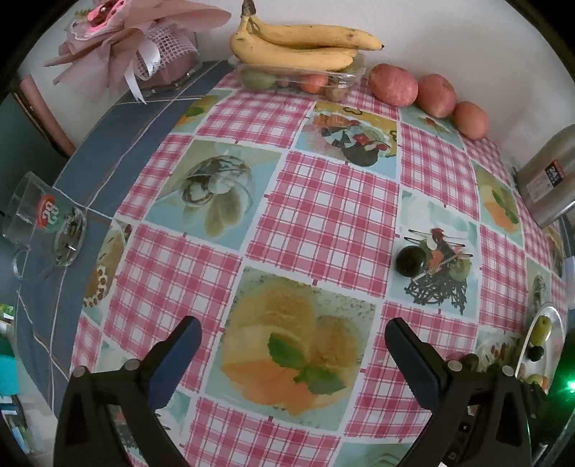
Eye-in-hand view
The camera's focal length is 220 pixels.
Input: I want to know how far pixel <179, 281> is from the camera. [cm]
Output: Somewhere near 17.6cm.
Input: Could you estimate how far pixel <377, 395> is from the camera? [cm]
Output: Somewhere near 14.8cm.
Input: how far between pixel <179, 281> and pixel <424, 346>
[cm]
Output: Around 18.5cm.
Input: Is pixel <294, 400> more in the foreground than pixel <241, 148>? Reply YES or NO.
Output: YES
Input: In this picture, how far from the camera is pixel <127, 160>? [cm]
Output: Roughly 22.3cm.
Input: how far between pixel <241, 148> and pixel <294, 400>
[cm]
Output: Roughly 25.1cm in a straight line.
Input: Tell me the distance from the viewpoint to pixel <424, 346>. [cm]
Output: Roughly 7.5cm from the viewpoint.
Input: For the log: distance between pixel <377, 395> and pixel <236, 248>? [cm]
Output: It comes to 17.6cm.
